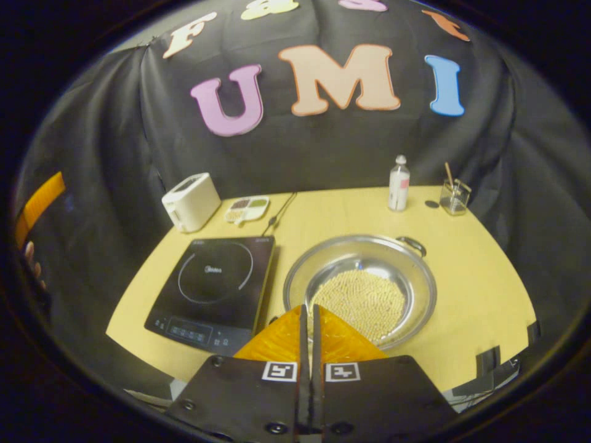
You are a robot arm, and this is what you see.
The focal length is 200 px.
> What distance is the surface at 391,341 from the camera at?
roughly 232 millimetres
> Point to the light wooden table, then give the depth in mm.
470,271, 323 millimetres
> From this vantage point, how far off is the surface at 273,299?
roughly 398 millimetres
